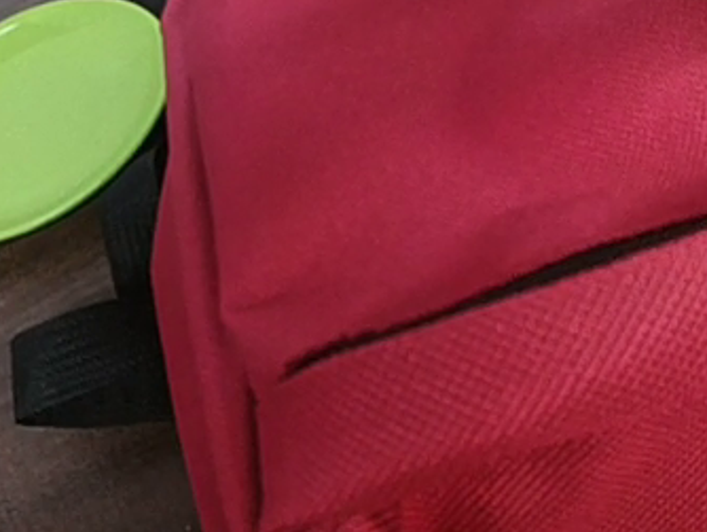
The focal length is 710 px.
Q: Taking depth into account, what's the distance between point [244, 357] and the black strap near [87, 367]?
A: about 128 millimetres
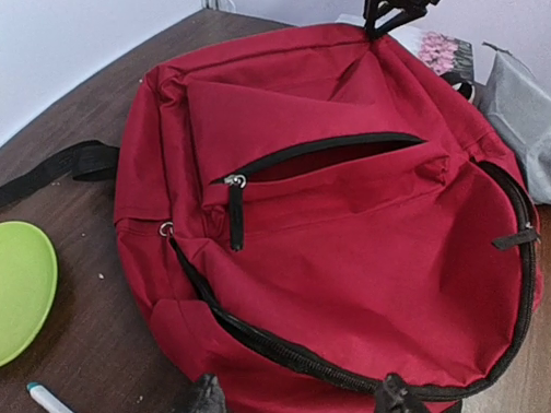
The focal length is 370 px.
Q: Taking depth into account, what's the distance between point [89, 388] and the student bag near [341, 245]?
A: about 230 millimetres
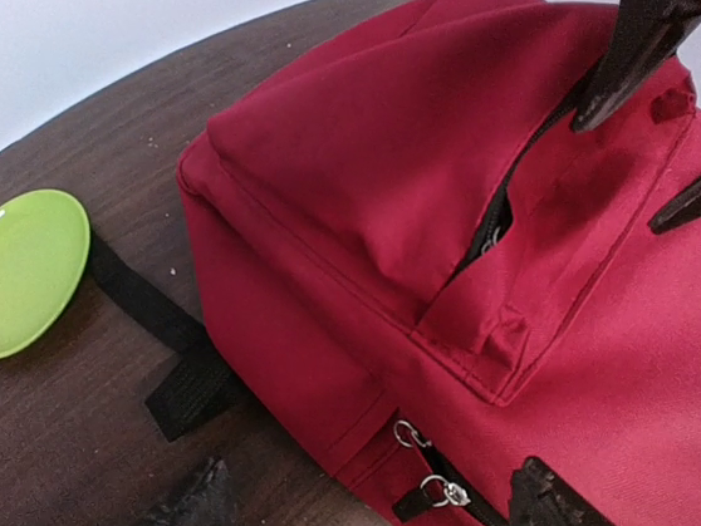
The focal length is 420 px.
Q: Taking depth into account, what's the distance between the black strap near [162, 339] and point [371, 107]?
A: about 192 millimetres
